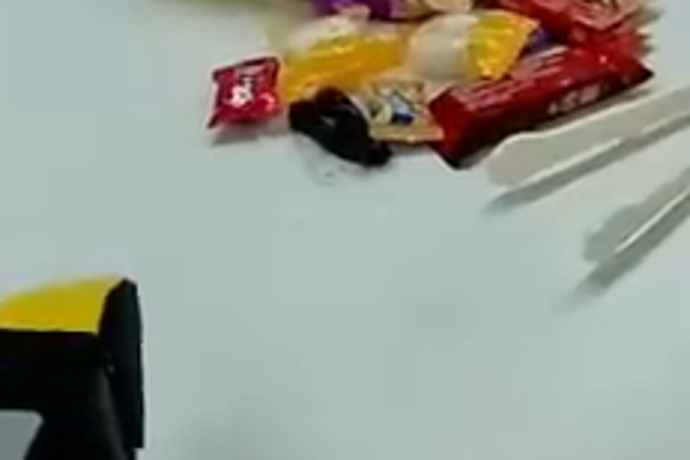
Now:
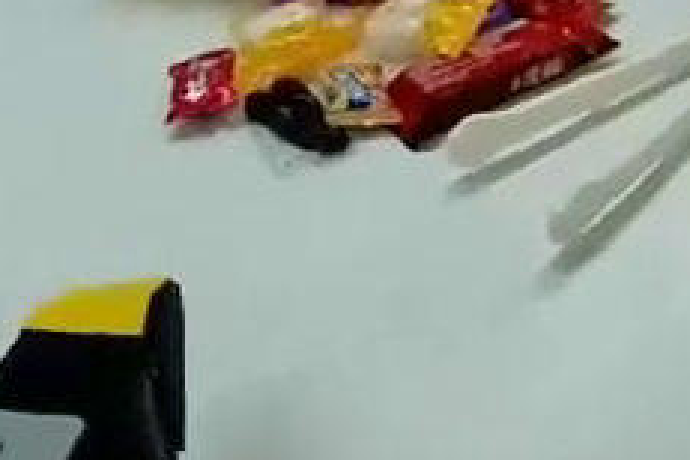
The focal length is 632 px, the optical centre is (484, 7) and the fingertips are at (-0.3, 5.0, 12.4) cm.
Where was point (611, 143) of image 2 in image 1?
[645, 169]
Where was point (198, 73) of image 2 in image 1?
[243, 79]
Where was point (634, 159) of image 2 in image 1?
[667, 185]
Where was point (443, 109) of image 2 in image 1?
[485, 128]
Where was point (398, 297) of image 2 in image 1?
[435, 307]
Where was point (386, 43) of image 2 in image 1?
[429, 61]
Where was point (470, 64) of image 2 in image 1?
[512, 86]
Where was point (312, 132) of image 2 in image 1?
[355, 145]
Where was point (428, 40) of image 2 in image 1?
[471, 61]
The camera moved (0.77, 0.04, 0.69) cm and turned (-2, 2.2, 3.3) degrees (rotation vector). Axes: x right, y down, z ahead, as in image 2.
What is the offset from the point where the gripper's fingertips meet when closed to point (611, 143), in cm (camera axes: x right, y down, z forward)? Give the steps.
Same point in image 1: (645, 169)
Lens distortion: too large to triangulate
Depth ~ 20.9 cm
Right of the camera = (x - centre x) * depth / focal length = (611 - 484) * 20.9 / 632 = 4.2 cm
Down from the camera = (y - centre y) * depth / focal length = (143 - 7) * 20.9 / 632 = 4.5 cm
From the fingertips = (right, down, depth) - fingertips = (4.2, 4.5, 20.9) - (-0.3, 5.0, 12.4) = (4.5, -0.5, 8.5) cm
Between the fingers? no
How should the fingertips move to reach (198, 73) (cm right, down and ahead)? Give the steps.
Same point in image 1: (243, 79)
Lens distortion: too large to triangulate
Depth ~ 23.6 cm
Right of the camera ~ -11.6 cm
Down from the camera ~ 2.6 cm
From the fingertips = (right, down, depth) - fingertips = (-11.6, 2.6, 23.6) - (-0.3, 5.0, 12.4) = (-11.3, -2.4, 11.2) cm
Between the fingers? no
